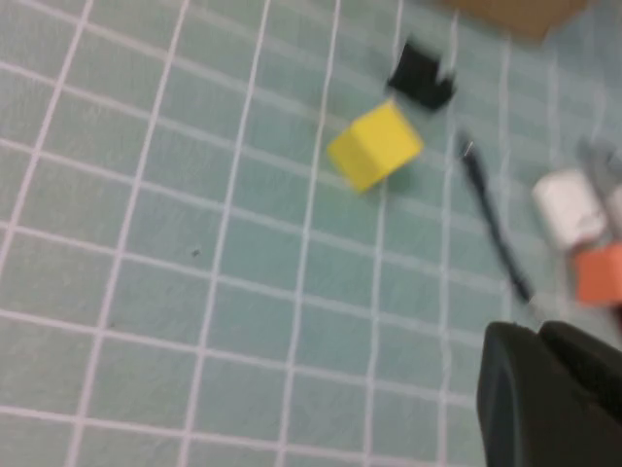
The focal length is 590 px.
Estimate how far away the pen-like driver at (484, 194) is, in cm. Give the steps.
Real size ≈ 13.3 cm
Edges: (460, 130), (526, 302)
Size in pixels = sqrt((526 - 460)^2 + (302 - 130)^2) = 184 px
Depth = focal length * real size / size in pixels = 590 * 13.3 / 184 = 42.6 cm
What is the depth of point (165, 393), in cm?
29.3
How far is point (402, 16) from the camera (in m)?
0.452
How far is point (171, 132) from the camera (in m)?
0.335
